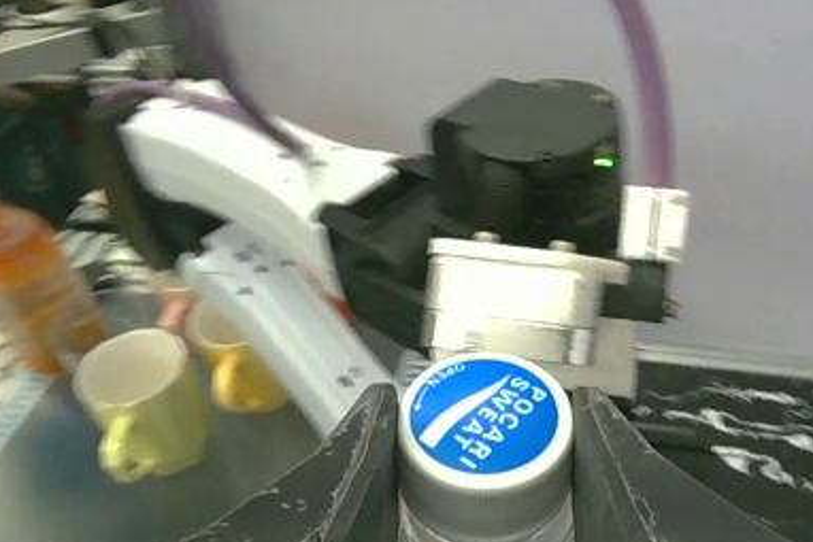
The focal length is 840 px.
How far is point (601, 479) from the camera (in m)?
0.098
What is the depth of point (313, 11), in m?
0.691
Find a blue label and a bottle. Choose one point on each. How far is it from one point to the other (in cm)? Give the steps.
Blue label: pixel (484, 413), depth ≈ 12.2 cm
Bottle: pixel (3, 251), depth ≈ 72.2 cm
Offset in the image plane ≈ 43.5 cm
Depth offset = 72.2 - 12.2 = 60.0 cm
Distance = √(offset in the image plane² + depth offset²) = √(43.5² + 60.0²) = 74.1 cm
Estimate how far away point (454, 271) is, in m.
0.201
